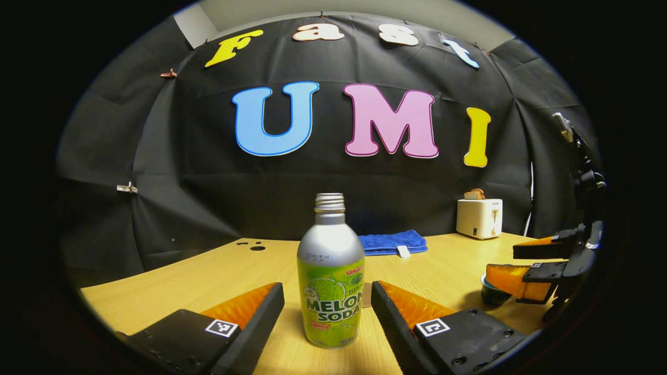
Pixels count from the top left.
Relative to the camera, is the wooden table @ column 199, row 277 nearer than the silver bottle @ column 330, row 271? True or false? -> False.
